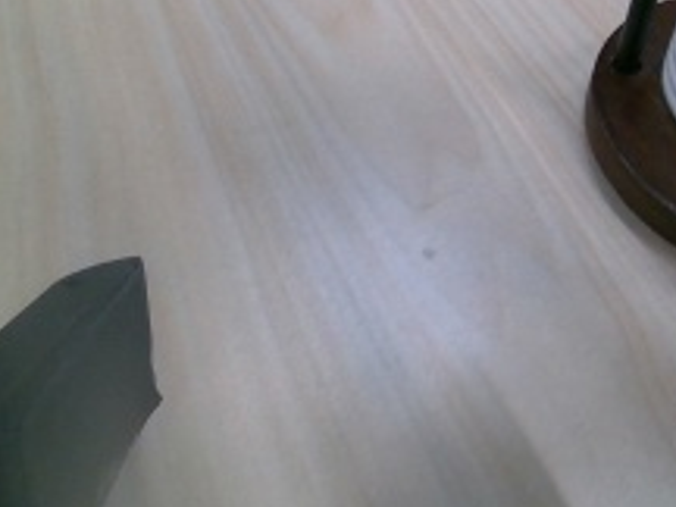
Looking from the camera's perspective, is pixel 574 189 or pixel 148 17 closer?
pixel 574 189

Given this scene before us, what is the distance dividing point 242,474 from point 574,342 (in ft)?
0.264

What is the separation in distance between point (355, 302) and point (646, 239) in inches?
3.01

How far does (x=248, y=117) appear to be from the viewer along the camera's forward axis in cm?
20.8

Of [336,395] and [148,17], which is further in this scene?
[148,17]

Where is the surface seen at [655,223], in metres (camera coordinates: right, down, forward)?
(0.081, -0.008, 0.170)

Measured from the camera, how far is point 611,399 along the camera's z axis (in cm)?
14.8

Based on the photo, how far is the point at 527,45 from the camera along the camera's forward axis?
218mm

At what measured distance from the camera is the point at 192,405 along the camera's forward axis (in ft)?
0.510

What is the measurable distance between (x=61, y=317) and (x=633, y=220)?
147 millimetres

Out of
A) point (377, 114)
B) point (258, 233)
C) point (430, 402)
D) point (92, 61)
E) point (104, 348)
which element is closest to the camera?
point (104, 348)

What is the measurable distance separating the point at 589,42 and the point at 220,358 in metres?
0.154

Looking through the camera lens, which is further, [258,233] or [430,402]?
[258,233]

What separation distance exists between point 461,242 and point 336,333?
1.61 inches

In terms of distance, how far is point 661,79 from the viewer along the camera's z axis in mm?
187

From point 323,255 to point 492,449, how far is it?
6.4 centimetres

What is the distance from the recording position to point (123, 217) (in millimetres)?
188

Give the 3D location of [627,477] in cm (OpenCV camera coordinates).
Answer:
(6.0, 4.6, 13.9)

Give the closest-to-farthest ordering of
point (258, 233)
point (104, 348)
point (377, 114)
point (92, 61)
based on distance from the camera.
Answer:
1. point (104, 348)
2. point (258, 233)
3. point (377, 114)
4. point (92, 61)

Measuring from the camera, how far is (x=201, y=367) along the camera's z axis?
16.1cm

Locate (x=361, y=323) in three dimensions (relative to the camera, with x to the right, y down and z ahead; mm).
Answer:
(6, 17, 164)

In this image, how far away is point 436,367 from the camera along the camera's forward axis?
15.6cm

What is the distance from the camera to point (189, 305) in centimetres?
17.1
